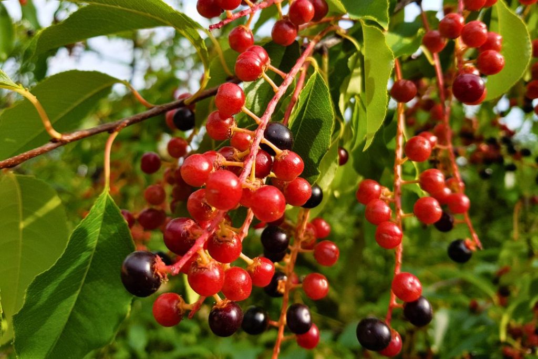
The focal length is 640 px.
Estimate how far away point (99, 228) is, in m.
0.18
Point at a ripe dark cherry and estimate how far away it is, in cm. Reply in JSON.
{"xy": [140, 274], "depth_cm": 13.0}
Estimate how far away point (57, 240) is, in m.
0.20
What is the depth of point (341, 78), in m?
0.21
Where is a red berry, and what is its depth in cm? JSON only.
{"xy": [268, 203], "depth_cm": 13.1}
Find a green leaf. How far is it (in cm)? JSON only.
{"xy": [375, 79], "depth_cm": 17.3}
